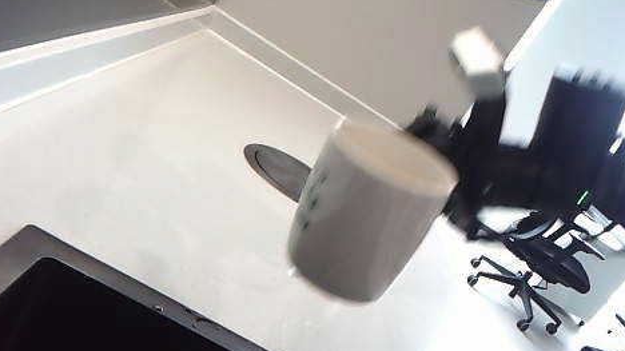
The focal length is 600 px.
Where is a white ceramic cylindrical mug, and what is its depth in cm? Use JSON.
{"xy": [379, 186], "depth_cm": 35.6}
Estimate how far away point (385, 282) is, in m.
0.394
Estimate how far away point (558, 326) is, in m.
3.538
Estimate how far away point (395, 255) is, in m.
0.382
